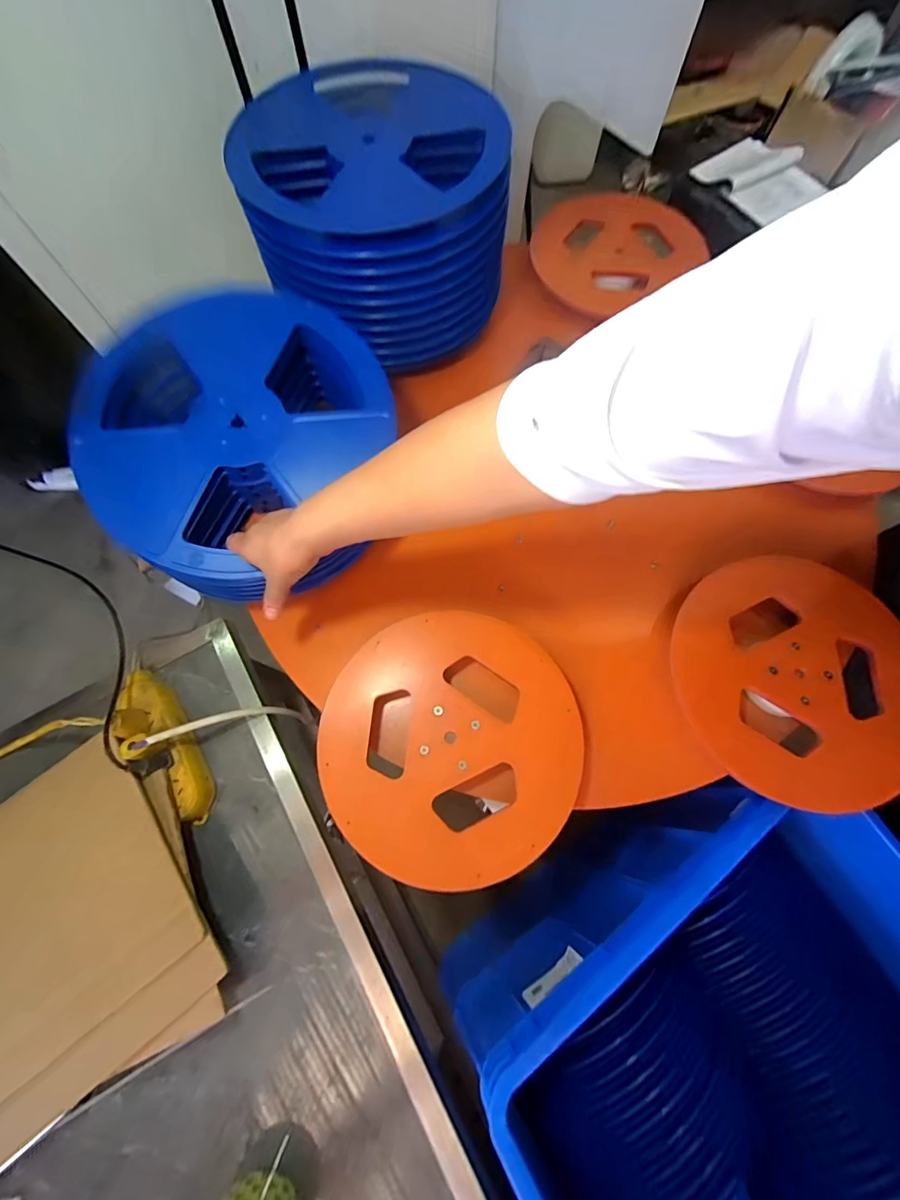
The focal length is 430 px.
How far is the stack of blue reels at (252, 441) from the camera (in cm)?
48.2
